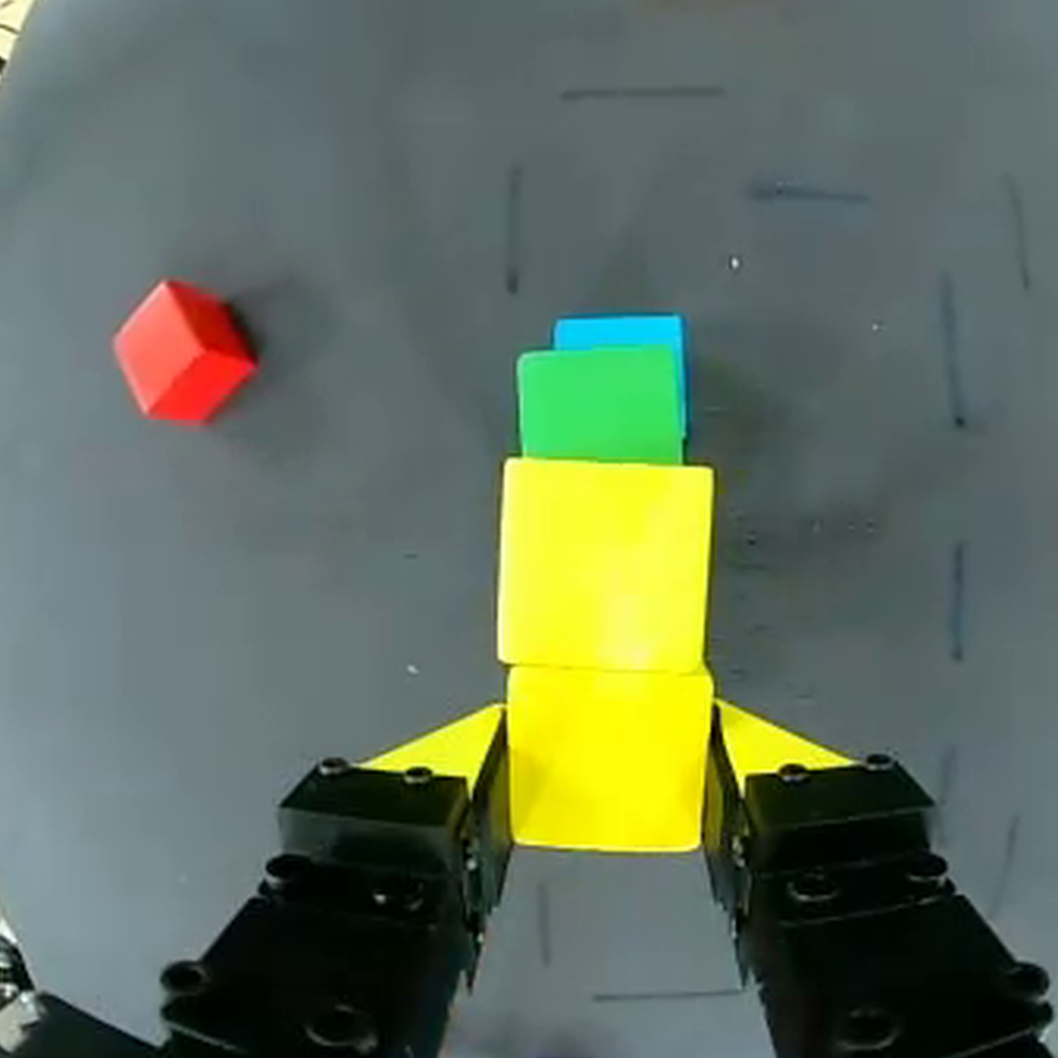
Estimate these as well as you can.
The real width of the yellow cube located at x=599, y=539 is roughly 2.8 cm.
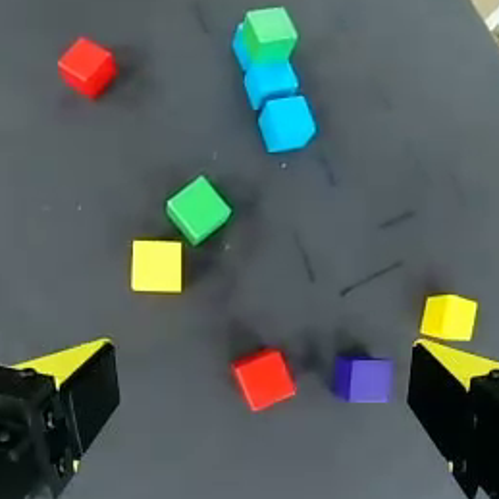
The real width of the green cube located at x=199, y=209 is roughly 3.3 cm.
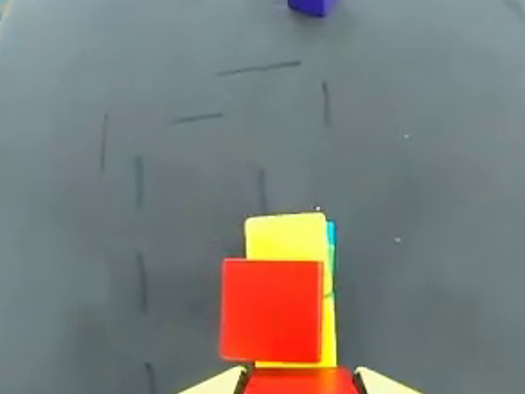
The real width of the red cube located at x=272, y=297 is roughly 2.9 cm.
